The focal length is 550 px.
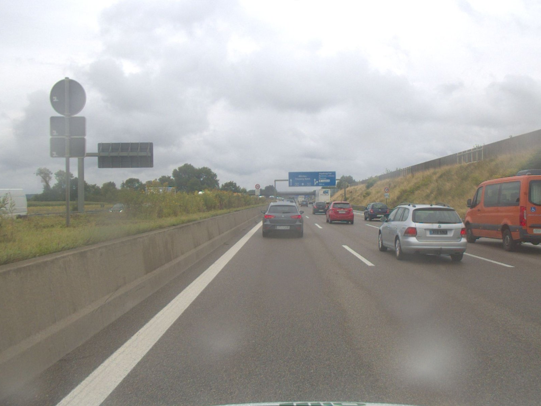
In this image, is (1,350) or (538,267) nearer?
(1,350)

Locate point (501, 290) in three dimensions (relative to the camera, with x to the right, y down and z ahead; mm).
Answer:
(4102, 1473, 9524)

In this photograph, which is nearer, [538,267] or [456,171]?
[538,267]

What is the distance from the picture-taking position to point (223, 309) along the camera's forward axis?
773 centimetres

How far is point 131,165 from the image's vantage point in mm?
67764

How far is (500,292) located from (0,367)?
7.76 meters

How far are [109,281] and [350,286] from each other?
14.8 feet

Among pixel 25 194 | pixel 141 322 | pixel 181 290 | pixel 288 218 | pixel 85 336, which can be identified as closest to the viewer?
pixel 85 336

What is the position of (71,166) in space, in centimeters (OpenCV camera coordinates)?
(-423, -75, 1184)

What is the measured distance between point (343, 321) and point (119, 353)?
9.41 feet

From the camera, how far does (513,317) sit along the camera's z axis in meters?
7.28

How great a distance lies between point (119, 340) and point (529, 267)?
10548 mm

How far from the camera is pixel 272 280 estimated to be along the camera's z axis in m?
10.5

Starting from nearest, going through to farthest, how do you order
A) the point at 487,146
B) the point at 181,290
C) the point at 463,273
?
the point at 181,290 < the point at 463,273 < the point at 487,146

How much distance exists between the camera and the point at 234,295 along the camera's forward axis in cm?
883

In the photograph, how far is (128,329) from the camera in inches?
257

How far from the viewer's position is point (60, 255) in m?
5.75

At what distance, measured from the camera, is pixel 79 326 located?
572 cm

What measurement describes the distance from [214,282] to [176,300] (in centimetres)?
187

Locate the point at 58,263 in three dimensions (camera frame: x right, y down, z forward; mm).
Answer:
(-2142, 585, 5621)

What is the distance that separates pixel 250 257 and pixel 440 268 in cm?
506

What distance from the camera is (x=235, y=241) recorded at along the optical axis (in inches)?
803

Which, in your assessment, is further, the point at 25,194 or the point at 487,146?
the point at 487,146
